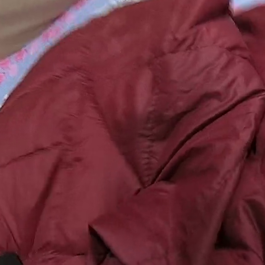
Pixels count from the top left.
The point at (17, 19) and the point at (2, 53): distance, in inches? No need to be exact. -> Roughly 4 inches
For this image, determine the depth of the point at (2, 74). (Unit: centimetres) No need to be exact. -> Roughly 61 centimetres
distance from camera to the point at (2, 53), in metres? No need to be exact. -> Roughly 0.62 metres
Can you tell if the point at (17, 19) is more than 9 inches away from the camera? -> Yes
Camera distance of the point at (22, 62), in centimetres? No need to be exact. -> Roughly 58 centimetres
